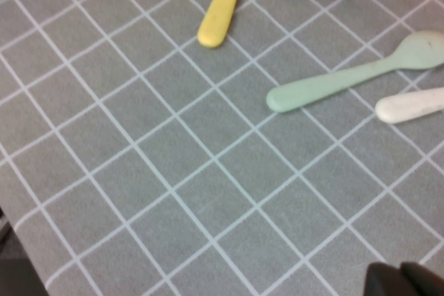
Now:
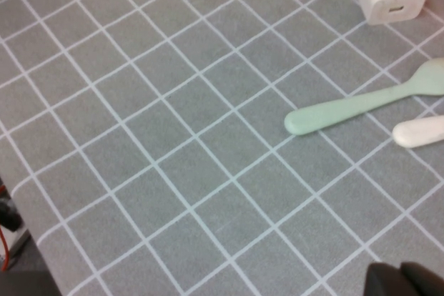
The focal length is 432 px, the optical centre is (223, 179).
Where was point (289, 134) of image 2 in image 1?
[272, 112]
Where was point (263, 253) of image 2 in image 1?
[246, 233]
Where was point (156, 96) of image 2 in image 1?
[134, 74]
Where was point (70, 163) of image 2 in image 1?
[46, 145]
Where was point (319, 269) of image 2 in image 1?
[301, 248]
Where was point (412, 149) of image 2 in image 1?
[394, 125]
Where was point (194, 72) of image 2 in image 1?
[174, 48]
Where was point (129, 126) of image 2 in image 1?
[106, 105]
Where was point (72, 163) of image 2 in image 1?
[48, 145]
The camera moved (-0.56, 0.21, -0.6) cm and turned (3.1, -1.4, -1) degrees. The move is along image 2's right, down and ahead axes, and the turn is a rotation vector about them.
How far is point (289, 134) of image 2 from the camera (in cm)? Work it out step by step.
In image 1: (272, 112)
Lens distortion: small
Without the rotation = (272, 112) rotated by (-3.1, 1.4, 1) degrees = (283, 137)
Parallax in x = 283 - 289 = -6 px, too small to triangulate
Depth by eye ≈ 34.0 cm
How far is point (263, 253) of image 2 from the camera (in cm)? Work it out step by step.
In image 1: (246, 233)
Lens distortion: small
Without the rotation = (246, 233) rotated by (-3.1, 1.4, 1) degrees = (256, 258)
Parallax in x = 256 - 263 = -7 px, too small to triangulate
Depth by eye ≈ 30.1 cm
